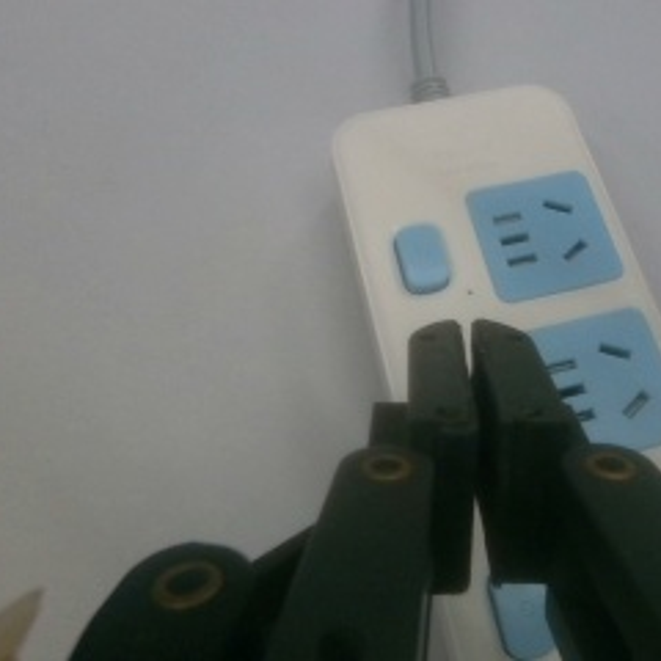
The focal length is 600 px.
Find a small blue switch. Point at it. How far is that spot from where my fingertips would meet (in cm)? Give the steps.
Where the fingertips would meet: pixel (459, 365), depth ≈ 11.2 cm
Small blue switch: pixel (422, 257), depth ≈ 15.0 cm
Ahead = object depth - fingertip depth = 15.0 - 11.2 = 3.8 cm
Right of the fingertips ≈ -0.6 cm
Down from the fingertips ≈ -2.5 cm
Distance = √(ahead² + right² + down²) = √(3.8² + (-0.6)² + (-2.5)²) = 4.6 cm
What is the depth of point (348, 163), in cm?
16.3
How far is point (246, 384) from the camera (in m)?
0.170
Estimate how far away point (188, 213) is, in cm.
18.8
